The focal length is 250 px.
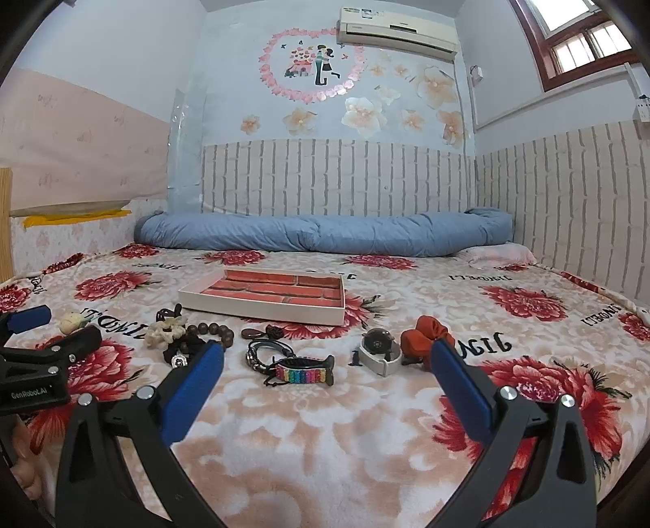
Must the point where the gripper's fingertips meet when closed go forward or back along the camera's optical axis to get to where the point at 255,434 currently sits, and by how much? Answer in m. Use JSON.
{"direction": "forward", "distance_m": 0.048}

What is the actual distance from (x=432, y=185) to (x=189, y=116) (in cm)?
170.3

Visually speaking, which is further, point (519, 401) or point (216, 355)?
point (216, 355)

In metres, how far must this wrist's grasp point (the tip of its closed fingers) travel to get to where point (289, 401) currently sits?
0.15

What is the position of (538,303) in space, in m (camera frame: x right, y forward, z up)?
(0.595, 0.504, -0.103)

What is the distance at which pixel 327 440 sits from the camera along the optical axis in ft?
0.58

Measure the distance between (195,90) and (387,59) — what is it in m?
1.35

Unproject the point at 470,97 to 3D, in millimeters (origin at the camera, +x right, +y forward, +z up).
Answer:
(1038, 1268, 1213)

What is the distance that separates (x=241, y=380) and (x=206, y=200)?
58.64 inches

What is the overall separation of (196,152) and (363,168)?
1.10 meters

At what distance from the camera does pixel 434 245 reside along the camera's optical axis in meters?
1.05

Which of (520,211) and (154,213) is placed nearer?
(520,211)

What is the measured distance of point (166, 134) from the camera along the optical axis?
1.22 meters

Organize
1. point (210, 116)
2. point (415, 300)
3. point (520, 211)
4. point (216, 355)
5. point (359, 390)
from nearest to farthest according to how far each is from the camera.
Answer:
point (216, 355), point (359, 390), point (415, 300), point (520, 211), point (210, 116)

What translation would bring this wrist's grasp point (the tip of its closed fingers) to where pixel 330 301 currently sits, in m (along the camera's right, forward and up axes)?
(0.010, 0.412, -0.041)

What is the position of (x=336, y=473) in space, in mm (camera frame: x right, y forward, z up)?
(9, 142, -158)

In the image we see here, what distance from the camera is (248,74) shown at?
1.27 metres

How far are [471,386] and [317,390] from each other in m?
0.21

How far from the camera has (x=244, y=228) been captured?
3.574 feet

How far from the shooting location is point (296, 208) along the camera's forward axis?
1.48m

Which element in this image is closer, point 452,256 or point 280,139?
point 452,256

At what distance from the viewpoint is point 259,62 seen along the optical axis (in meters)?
1.25

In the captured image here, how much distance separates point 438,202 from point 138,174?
1.82m

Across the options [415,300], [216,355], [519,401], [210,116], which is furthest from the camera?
[210,116]

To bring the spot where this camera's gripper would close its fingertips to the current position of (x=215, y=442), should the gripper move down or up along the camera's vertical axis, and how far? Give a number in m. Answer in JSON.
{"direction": "down", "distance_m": 0.114}

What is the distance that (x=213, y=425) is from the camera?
17.9cm

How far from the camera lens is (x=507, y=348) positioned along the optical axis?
31.4cm
